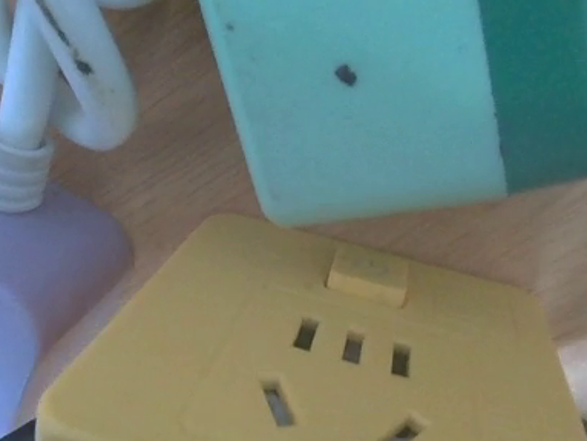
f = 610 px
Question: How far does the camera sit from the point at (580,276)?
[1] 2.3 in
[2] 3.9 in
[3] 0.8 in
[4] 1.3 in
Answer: 2

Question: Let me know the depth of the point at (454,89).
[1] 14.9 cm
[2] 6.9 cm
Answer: 2

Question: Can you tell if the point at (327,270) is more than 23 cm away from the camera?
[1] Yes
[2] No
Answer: 2

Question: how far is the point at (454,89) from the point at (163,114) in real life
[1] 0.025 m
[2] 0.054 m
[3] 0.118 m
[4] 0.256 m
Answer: 2

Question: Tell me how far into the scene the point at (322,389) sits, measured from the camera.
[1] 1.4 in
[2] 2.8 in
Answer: 2

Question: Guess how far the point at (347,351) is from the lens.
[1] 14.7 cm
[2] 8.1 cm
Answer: 2

